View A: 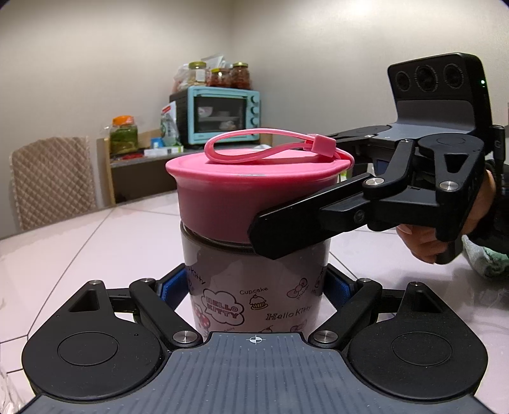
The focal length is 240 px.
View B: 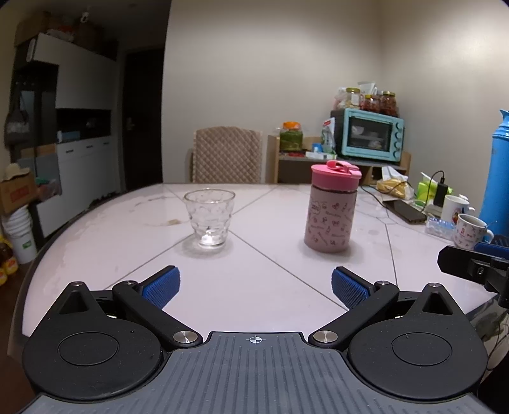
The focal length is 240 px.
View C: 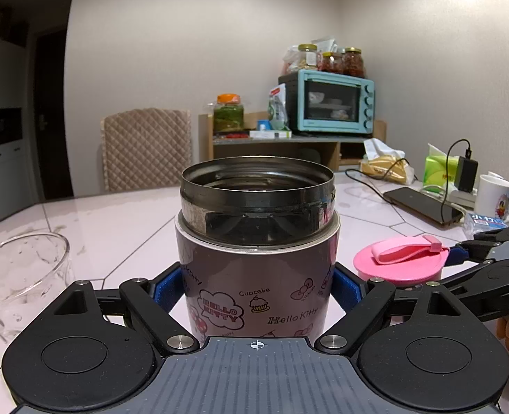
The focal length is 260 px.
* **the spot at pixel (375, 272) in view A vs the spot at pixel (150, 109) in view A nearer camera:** The spot at pixel (375, 272) in view A
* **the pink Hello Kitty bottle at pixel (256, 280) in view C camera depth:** 9.3 cm
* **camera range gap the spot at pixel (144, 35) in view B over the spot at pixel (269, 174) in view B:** 72.8 cm
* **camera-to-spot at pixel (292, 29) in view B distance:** 129.1 cm
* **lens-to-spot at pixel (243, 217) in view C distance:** 9.1 cm
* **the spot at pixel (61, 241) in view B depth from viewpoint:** 37.0 cm
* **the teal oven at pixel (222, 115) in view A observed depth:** 118.0 cm
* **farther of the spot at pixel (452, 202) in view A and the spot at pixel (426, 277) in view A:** The spot at pixel (426, 277) in view A
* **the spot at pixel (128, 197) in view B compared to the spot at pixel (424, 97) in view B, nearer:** The spot at pixel (128, 197) in view B
